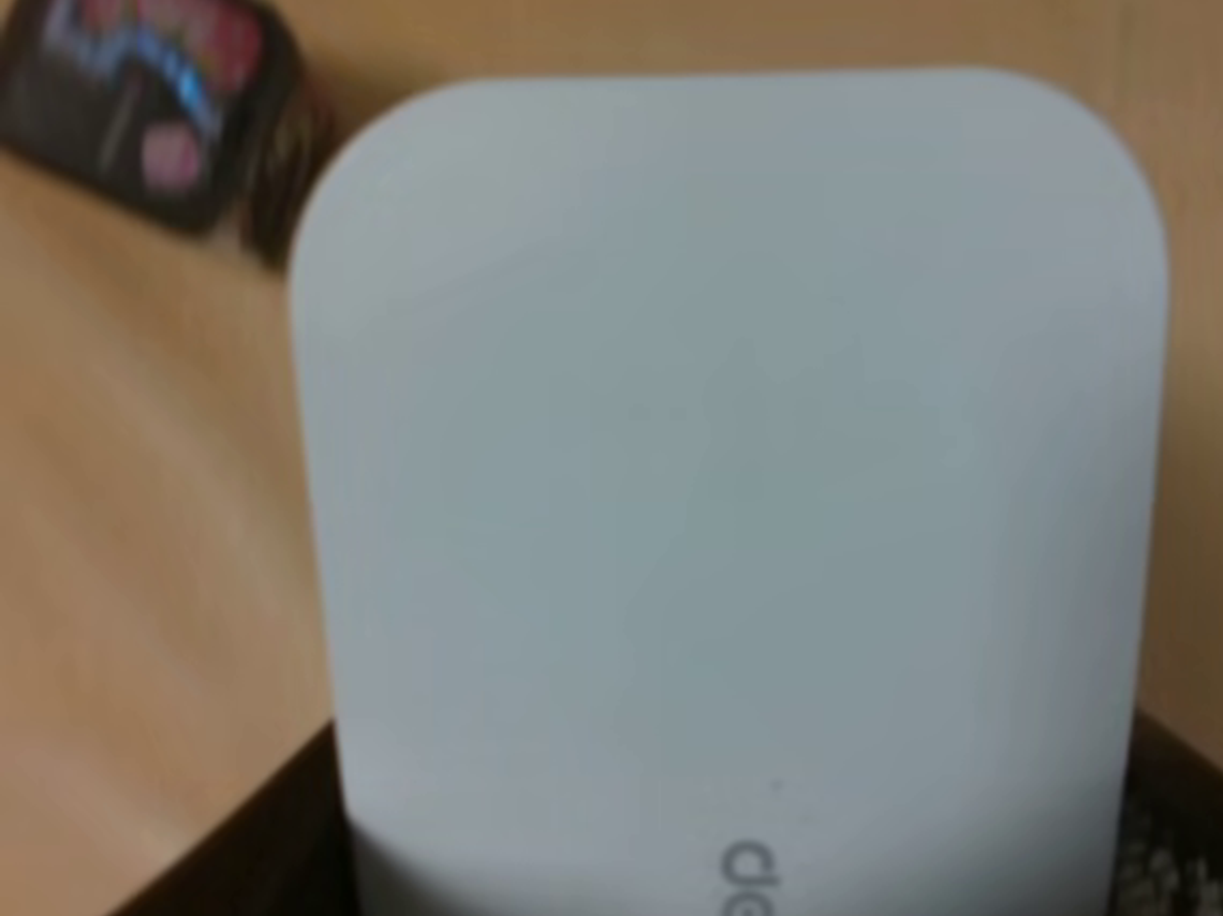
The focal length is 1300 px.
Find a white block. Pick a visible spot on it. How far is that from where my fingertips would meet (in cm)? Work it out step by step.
Where the fingertips would meet: pixel (718, 794), depth ≈ 12.0 cm
White block: pixel (730, 535), depth ≈ 9.5 cm
Ahead = object depth - fingertip depth = 9.5 - 12.0 = -2.5 cm
Right of the fingertips ≈ 0.0 cm
Down from the fingertips ≈ -2.5 cm
Straight-line distance = √(ahead² + right² + down²) = √((-2.5)² + 0.0² + (-2.5)²) = 3.5 cm
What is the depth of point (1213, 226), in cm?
33.9
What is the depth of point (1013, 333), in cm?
9.2
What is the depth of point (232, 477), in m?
0.304
